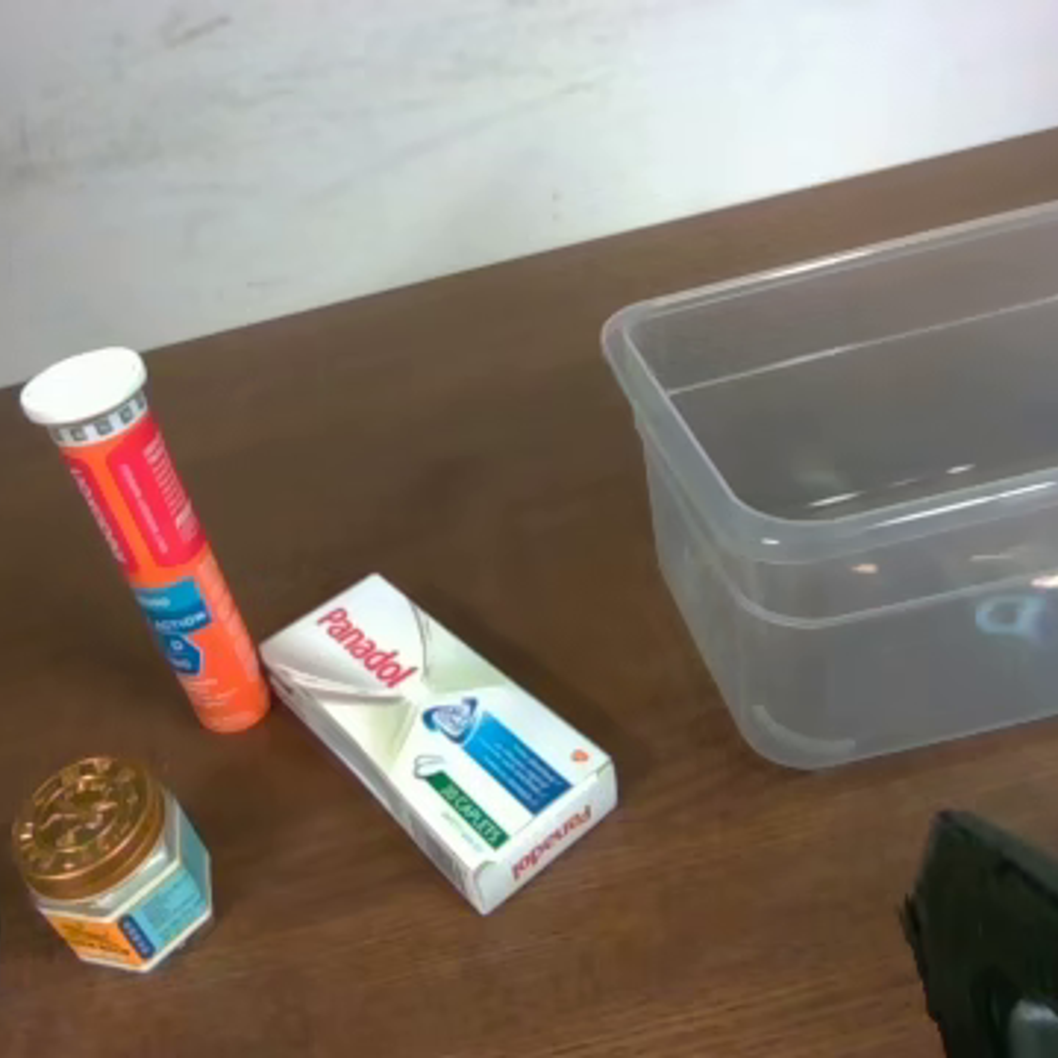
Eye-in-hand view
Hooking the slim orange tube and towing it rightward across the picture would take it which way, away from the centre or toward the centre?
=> toward the centre
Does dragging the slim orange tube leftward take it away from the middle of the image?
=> yes
